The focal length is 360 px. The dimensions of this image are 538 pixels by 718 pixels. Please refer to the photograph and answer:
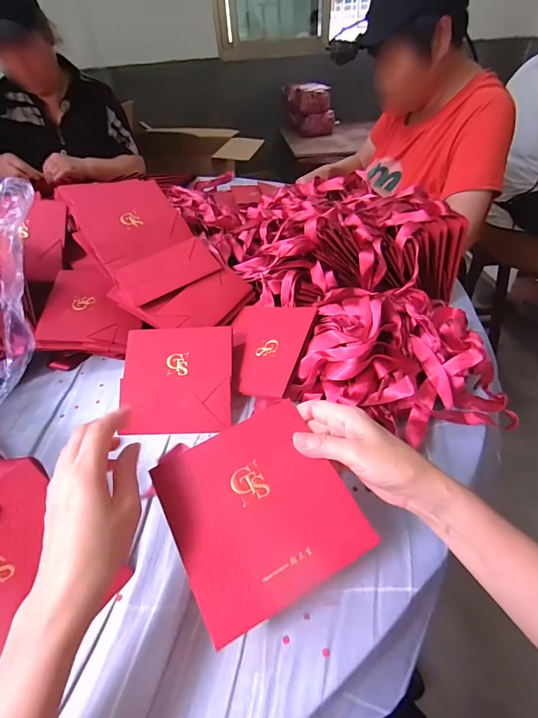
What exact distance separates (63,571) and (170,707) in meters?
0.14

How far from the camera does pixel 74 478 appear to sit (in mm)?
246

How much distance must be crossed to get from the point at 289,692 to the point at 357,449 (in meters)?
0.18

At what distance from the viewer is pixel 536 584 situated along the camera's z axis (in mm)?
264

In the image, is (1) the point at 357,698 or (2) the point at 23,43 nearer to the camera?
(1) the point at 357,698

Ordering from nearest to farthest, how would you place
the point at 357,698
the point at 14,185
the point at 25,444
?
1. the point at 357,698
2. the point at 25,444
3. the point at 14,185

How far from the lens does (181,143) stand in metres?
1.60

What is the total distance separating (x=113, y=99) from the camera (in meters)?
1.16

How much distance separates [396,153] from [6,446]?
1015mm

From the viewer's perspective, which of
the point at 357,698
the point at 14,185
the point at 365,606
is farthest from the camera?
the point at 14,185

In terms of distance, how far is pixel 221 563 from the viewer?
0.899 feet

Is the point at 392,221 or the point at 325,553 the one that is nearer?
the point at 325,553

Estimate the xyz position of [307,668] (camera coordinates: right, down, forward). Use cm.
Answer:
(2.9, 23.4, 27.4)

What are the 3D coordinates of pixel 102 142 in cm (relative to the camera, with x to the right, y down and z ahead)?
(-53.2, -69.2, 115.9)

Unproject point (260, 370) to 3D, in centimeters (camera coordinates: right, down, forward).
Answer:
(-1.1, 1.5, 46.7)

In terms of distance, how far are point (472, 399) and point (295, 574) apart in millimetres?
315

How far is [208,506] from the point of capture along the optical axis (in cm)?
29.5

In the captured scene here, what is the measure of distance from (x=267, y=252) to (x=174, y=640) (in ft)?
1.62

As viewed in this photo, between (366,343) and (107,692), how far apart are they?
0.39m

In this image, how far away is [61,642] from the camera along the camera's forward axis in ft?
0.68

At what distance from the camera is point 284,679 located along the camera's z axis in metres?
0.27

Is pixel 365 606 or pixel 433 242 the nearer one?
pixel 365 606

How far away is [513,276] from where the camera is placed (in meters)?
1.60
